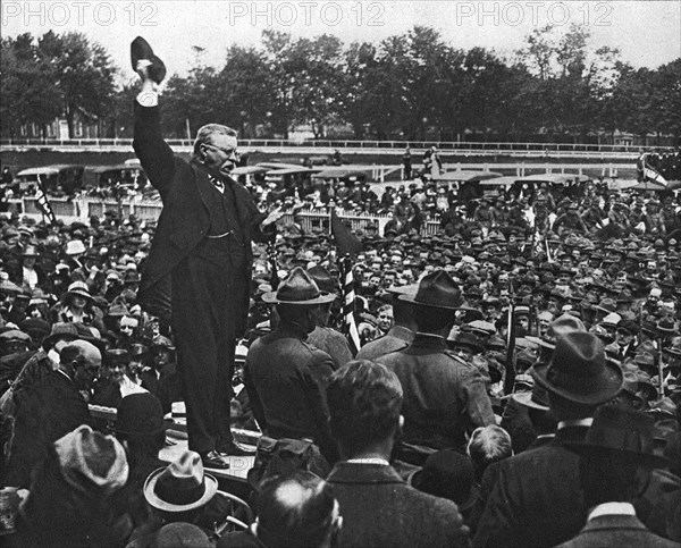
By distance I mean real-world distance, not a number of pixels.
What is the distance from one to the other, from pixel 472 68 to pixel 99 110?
3062 cm

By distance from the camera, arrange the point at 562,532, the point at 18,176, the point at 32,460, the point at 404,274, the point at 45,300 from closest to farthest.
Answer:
the point at 562,532 → the point at 32,460 → the point at 45,300 → the point at 404,274 → the point at 18,176

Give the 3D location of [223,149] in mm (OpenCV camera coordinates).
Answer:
(-678, -720, 5402)

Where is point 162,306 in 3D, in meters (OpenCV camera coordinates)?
(-1.01, 0.19, 5.33)

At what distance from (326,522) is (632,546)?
3.19 ft

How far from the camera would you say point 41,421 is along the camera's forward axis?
17.1ft

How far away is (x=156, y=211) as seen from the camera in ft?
109

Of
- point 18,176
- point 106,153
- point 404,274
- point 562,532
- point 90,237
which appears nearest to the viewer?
point 562,532

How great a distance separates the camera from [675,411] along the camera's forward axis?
5559mm

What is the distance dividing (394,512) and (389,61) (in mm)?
71257

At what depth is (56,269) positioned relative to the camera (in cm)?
1658

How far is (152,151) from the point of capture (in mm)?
5039

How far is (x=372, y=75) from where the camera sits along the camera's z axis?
239 ft

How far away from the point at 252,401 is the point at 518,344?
13.7 ft

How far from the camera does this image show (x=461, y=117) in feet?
241

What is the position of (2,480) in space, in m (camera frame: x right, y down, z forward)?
(-1.87, 1.14, 5.19)

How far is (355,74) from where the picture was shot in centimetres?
7406

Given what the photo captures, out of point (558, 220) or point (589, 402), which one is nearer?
point (589, 402)

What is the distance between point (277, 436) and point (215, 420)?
1.31 feet

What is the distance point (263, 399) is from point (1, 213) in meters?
28.5

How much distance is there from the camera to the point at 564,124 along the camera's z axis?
71.8 metres
